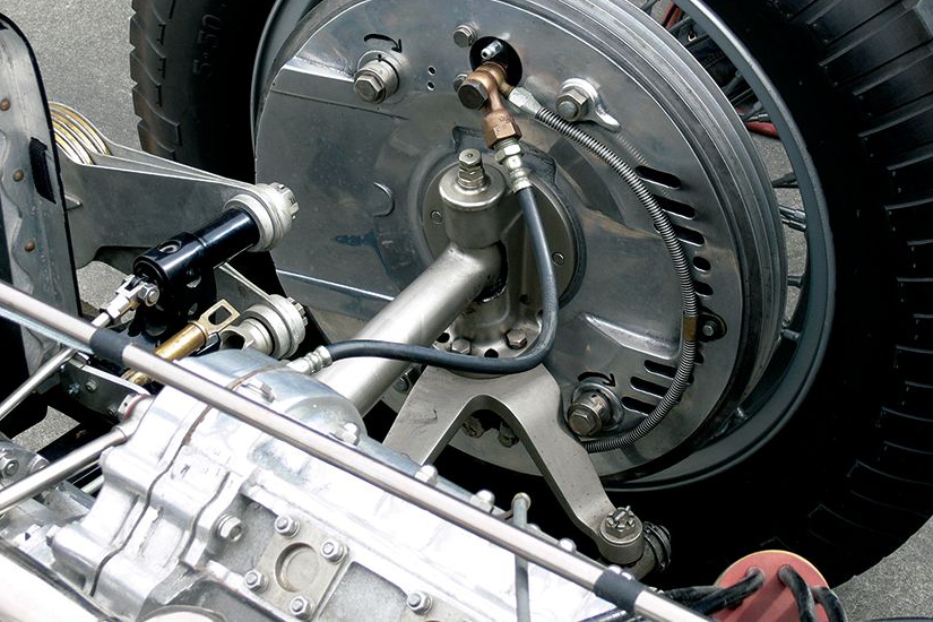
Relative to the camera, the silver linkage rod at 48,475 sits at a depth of 3.9 feet.
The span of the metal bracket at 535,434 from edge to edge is 0.4 feet.
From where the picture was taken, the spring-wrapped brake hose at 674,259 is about 4.9 feet away.
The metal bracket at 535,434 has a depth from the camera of 5.0 feet.
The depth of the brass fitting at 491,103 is 4.8 feet.
